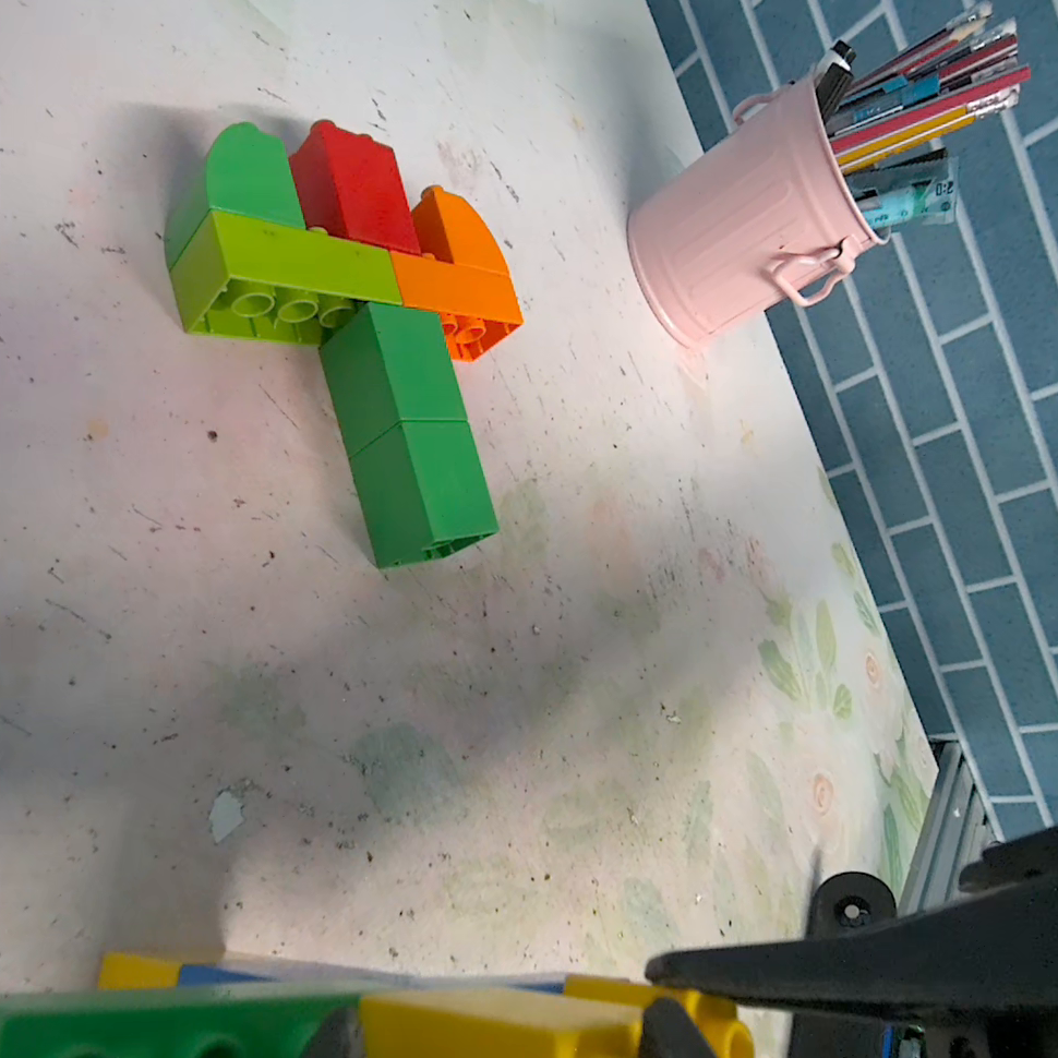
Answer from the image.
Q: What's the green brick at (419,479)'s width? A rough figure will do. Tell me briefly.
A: I'd put it at 4 cm.
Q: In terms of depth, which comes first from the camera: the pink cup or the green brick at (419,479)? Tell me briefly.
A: The closer one is the green brick.
